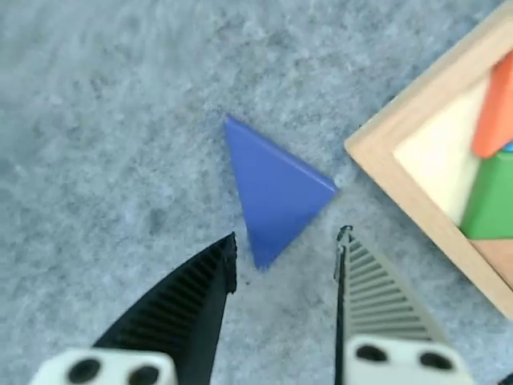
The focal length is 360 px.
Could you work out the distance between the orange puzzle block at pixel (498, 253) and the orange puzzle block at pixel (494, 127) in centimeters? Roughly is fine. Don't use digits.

Five centimetres.

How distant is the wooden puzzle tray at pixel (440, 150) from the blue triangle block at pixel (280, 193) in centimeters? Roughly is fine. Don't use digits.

Six centimetres.

